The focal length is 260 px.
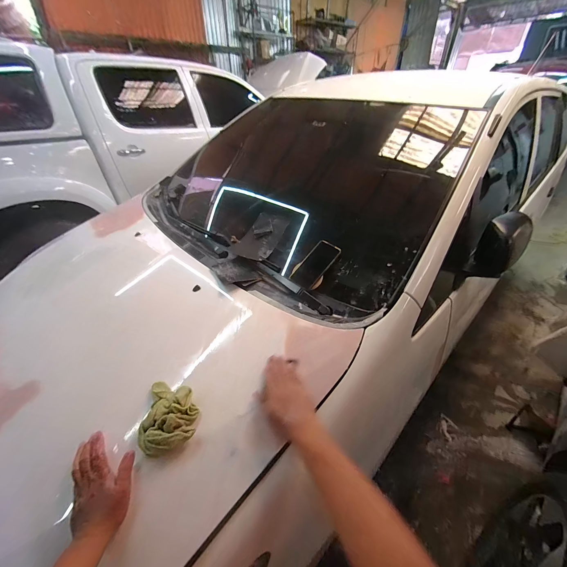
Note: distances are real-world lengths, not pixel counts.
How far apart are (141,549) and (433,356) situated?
874mm

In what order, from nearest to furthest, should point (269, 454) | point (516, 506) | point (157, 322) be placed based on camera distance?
1. point (269, 454)
2. point (157, 322)
3. point (516, 506)

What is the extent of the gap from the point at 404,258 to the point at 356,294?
174mm

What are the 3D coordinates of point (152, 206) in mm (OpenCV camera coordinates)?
(-698, -409, 1386)

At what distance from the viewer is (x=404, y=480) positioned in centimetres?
141.0

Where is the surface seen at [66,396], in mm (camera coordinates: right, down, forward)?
(-561, 292, 673)

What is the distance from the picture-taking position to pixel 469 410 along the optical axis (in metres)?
1.881

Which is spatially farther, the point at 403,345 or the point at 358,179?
the point at 358,179

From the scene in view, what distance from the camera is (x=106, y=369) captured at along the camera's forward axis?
73.0 centimetres

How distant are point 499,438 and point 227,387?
200.4cm

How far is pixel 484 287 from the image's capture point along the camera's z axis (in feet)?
4.312

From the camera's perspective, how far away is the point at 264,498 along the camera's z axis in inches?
19.27

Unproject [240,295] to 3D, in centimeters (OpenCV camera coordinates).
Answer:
(-12.6, 3.7, 76.1)

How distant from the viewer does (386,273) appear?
75.1 cm

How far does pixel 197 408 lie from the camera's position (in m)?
0.554

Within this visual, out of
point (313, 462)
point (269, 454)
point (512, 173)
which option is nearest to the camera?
point (313, 462)

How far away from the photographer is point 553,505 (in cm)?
91.8

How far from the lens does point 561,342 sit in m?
1.155

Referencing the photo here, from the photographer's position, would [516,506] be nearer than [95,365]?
No

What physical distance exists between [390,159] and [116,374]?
2.522 meters

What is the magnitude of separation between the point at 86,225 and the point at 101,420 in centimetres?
103.0

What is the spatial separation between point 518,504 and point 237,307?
1.437 m

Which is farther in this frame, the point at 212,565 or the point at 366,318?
the point at 366,318
